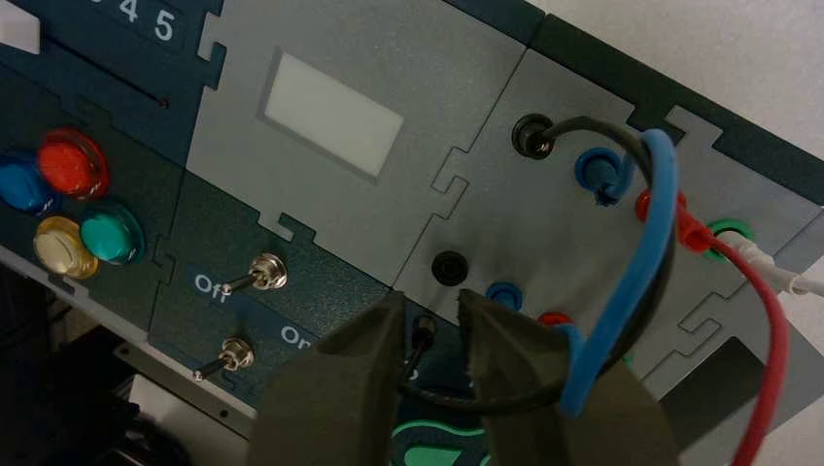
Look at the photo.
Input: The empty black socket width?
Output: around 1.4cm
